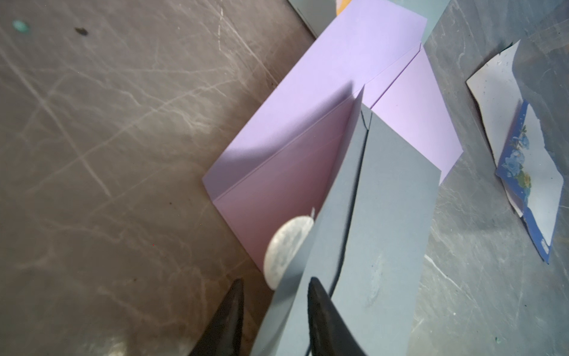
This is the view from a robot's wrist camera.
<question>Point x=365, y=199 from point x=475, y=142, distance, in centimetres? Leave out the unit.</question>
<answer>16.9</answer>
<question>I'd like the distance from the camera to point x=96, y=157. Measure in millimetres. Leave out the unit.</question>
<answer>83</answer>
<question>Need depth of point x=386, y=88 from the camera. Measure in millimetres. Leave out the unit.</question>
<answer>163</answer>
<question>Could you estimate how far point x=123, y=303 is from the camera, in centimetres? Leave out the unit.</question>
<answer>8.4</answer>
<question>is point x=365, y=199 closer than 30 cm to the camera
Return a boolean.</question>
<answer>true</answer>
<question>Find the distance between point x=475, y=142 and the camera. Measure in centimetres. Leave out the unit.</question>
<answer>22.3</answer>
